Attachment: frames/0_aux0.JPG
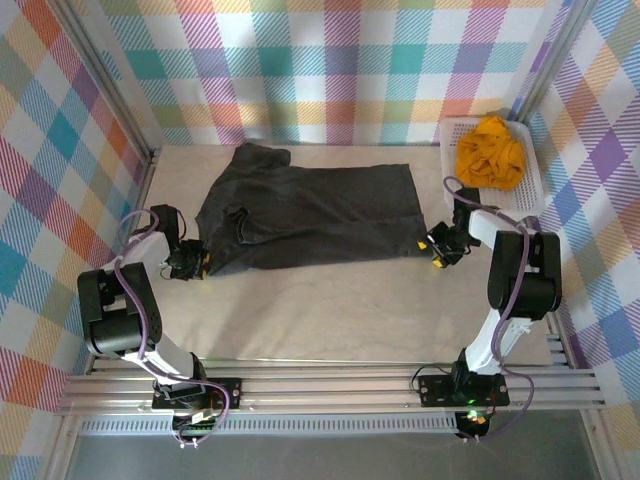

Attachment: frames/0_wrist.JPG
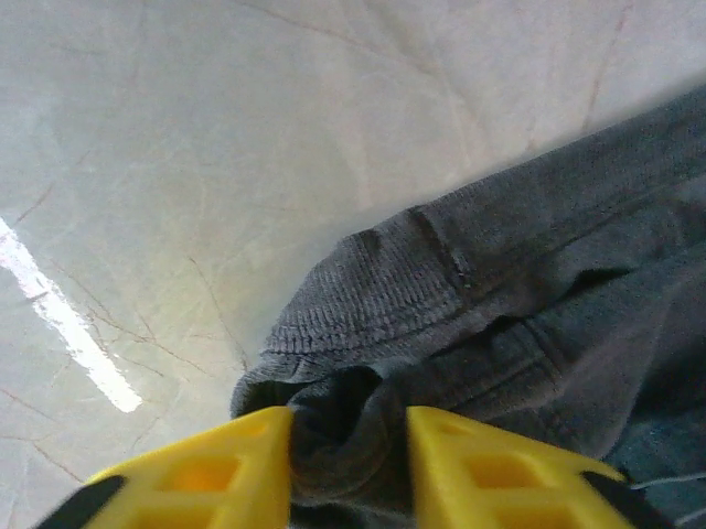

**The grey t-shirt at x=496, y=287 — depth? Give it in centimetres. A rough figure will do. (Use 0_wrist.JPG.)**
9

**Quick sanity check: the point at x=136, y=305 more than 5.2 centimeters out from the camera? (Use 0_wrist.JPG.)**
Yep.

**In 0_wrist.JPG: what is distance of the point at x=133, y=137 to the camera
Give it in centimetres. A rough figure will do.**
7

